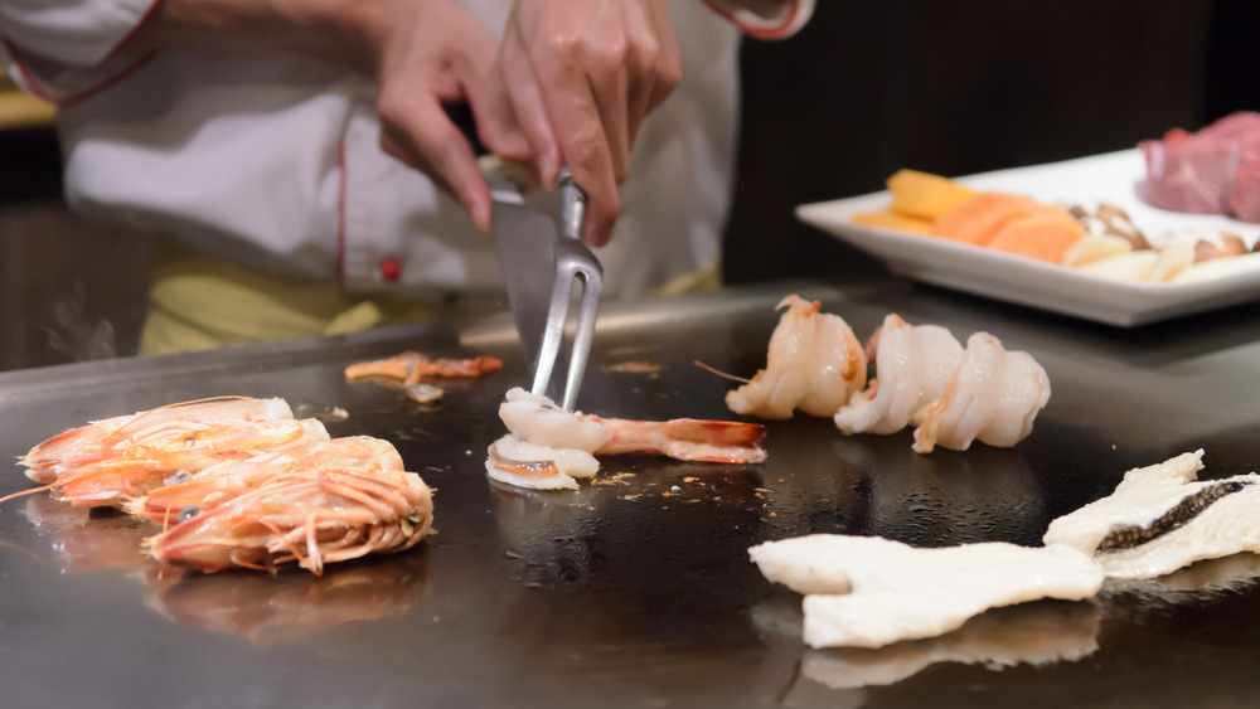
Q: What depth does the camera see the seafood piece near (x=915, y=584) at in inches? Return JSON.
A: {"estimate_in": 27.3}
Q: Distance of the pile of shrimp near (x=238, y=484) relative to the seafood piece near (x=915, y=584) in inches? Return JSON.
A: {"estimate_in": 12.0}
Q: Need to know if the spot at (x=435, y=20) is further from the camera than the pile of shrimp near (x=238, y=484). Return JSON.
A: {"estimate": true}
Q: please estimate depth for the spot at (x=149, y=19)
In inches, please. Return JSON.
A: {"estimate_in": 42.9}
